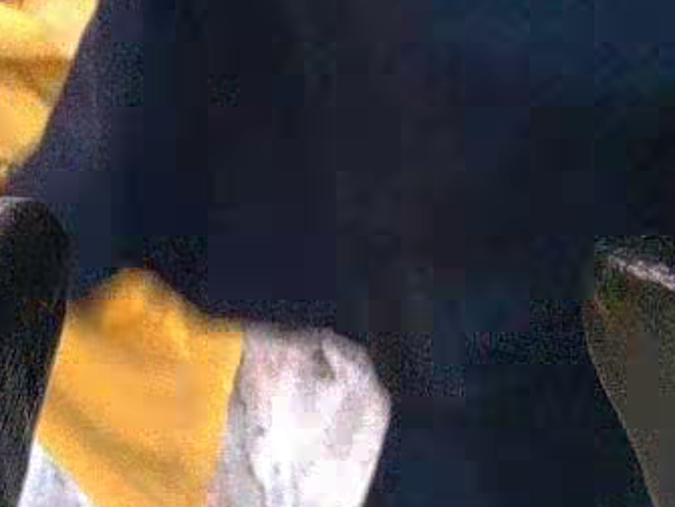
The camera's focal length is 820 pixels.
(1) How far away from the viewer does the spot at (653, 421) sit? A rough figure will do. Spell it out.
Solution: Four inches
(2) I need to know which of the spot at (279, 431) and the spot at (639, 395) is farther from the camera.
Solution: The spot at (279, 431)
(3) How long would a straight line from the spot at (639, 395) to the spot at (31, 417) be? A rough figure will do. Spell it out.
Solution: Three inches
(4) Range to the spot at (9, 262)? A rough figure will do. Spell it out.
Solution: Three inches
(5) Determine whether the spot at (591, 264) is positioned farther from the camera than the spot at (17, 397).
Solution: Yes
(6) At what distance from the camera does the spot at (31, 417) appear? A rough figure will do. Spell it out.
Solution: Three inches
